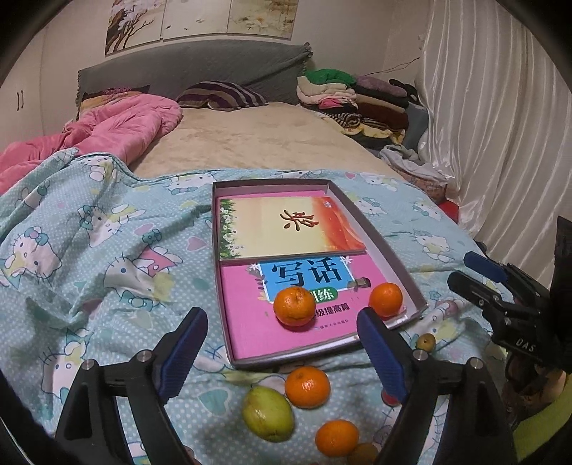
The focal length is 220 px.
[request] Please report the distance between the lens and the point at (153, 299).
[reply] Around 0.216m.
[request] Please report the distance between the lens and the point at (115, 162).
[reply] Around 0.339m.
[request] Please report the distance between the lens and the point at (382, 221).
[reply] Around 0.381m.
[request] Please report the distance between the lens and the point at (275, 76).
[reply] Around 1.459m.
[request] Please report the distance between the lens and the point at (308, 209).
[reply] Around 0.359m.
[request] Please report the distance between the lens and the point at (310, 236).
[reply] Around 0.311m.
